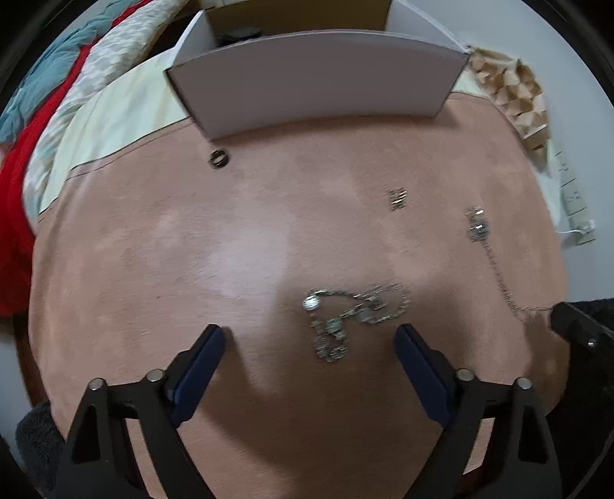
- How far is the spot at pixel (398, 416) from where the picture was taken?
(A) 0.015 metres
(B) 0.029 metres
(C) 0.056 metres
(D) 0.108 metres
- D
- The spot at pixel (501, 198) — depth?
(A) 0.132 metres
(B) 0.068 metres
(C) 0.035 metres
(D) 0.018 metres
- A
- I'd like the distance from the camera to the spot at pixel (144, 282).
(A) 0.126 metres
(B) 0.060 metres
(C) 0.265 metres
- A
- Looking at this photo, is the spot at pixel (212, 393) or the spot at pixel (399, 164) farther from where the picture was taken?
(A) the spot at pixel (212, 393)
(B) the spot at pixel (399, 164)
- B
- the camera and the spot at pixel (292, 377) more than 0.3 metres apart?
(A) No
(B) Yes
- A
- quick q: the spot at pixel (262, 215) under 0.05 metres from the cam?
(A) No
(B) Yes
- A
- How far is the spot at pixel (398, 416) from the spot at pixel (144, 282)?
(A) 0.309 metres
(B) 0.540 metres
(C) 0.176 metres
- C
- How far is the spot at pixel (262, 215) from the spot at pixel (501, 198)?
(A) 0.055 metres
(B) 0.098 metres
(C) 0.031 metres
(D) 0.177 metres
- D
